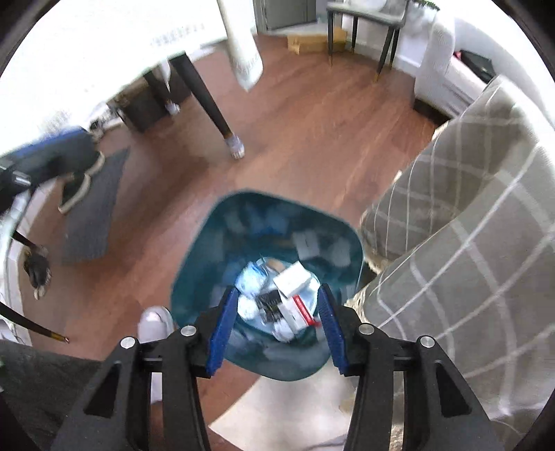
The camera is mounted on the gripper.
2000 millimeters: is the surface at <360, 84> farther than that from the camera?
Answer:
nope
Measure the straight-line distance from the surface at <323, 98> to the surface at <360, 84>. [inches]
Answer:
11.9 inches
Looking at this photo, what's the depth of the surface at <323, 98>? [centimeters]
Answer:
81.4 centimeters
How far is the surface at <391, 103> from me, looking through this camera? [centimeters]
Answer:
80.0 centimeters
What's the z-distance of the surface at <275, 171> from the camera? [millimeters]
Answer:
664 millimeters
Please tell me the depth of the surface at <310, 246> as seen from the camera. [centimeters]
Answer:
40.6 centimeters
